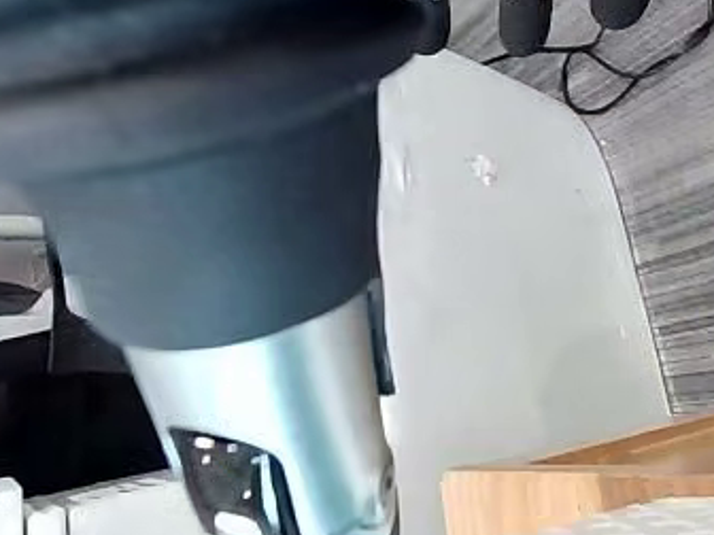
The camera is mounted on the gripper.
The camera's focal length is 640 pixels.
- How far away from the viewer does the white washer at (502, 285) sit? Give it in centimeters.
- 58.7 centimeters
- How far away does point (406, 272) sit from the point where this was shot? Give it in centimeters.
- 52.8 centimeters
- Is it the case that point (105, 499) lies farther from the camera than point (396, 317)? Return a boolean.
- false
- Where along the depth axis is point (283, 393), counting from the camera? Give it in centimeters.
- 6.4 centimeters
